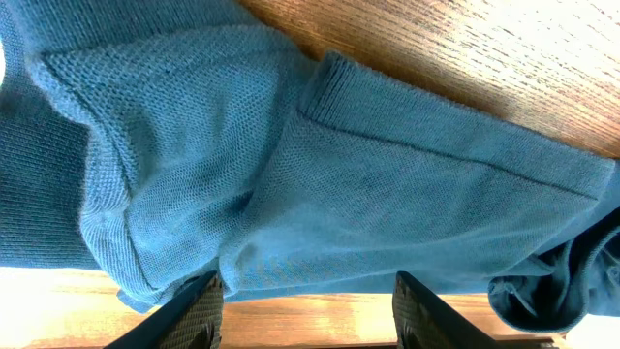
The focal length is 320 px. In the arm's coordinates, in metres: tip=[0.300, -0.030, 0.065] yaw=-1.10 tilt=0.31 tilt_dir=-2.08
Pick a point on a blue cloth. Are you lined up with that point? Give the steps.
Blue cloth: at (287, 173)
Spot straight below the gripper: (289, 186)
Offset right in the image ≈ 0.000 m
Offset up in the image ≈ 0.006 m
Image right, in the arm's axes = (cos(yaw), sin(yaw)) = (cos(-1.10), sin(-1.10)) = (0.454, -0.891)
Image up, in the arm's axes = (-sin(yaw), cos(yaw)) = (0.891, 0.454)
Move = offset right · image right + offset up · image up = 0.000 · (0.454, -0.891) + 0.006 · (0.891, 0.454) = (0.005, 0.003) m
New position = tip + move = (0.300, -0.030) + (0.005, 0.003) = (0.305, -0.027) m
Distance to move = √(0.005² + 0.003²) = 0.006 m
Lined up (within 0.02 m)? 0.006 < 0.02, so yes
